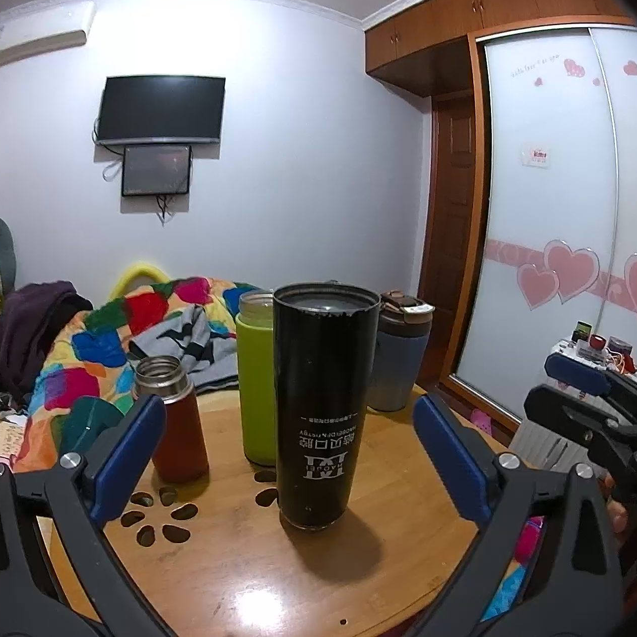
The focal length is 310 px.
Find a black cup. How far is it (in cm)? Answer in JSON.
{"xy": [323, 406], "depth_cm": 16.8}
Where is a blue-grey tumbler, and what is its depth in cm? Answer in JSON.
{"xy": [398, 356], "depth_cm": 36.2}
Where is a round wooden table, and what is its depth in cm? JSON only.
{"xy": [240, 562], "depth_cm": 18.5}
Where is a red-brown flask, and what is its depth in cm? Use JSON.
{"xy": [175, 421], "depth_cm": 24.3}
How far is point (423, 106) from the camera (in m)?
2.11
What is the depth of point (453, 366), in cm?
154.1
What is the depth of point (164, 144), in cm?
148.0
